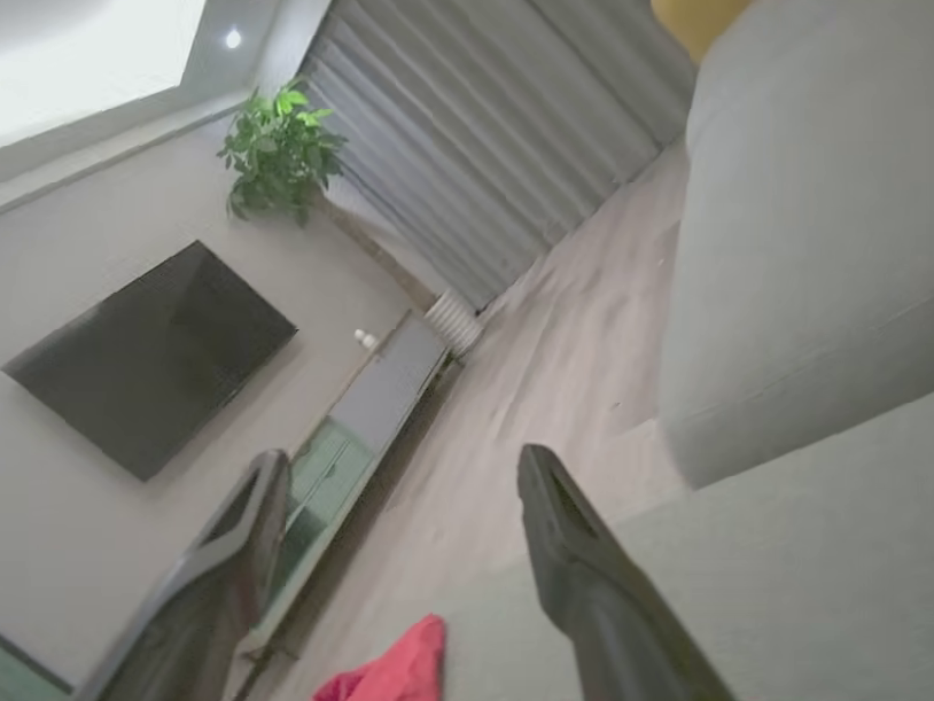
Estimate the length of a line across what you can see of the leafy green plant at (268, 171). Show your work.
Real span ≈ 75.3 cm
Opposite edges: (237, 215), (312, 110)
Span in pixels = √((312 - 237)² + (215 - 110)²) = 129 px
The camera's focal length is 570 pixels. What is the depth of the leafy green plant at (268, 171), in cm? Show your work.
Depth = focal length × real span / span in pixels = 570 × 75.3 / 129 = 332.7 cm
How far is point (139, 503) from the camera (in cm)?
234.6
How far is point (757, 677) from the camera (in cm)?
27.9
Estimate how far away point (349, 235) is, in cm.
371.9
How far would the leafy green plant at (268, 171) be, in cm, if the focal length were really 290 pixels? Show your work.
Depth = focal length × real span / span in pixels = 290 × 75.3 / 129 = 169.3 cm
